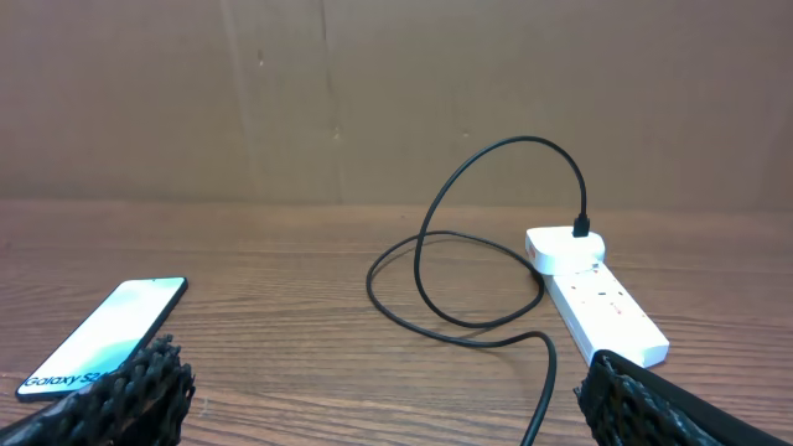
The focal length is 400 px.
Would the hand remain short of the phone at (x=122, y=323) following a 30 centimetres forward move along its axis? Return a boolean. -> false
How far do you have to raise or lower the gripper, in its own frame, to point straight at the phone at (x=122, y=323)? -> down: 17.9 centimetres
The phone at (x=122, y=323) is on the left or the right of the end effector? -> left
